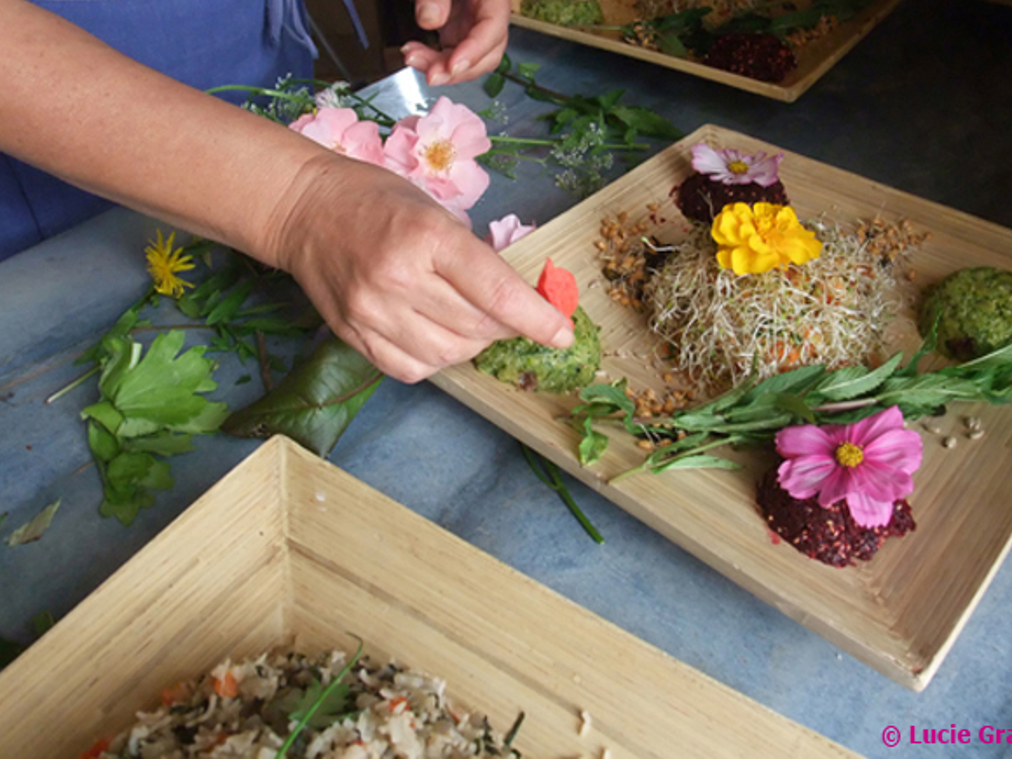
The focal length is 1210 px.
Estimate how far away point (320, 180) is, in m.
0.53
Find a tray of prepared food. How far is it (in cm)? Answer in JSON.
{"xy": [711, 2], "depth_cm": 92.0}
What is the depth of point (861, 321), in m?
0.64
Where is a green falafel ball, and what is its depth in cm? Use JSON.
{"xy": [981, 311], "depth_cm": 63.6}
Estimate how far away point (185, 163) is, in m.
0.53
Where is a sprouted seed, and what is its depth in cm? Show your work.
Pixel: (770, 311)
Opposite edges: (649, 320), (895, 300)
Apparent size = √((895 − 649)² + (320 − 300)²) = 247 px
Actual size ≈ 13.1 cm
Distance = focal length × actual size / apparent size = 1210 × 13.1 / 247 = 64.2 cm
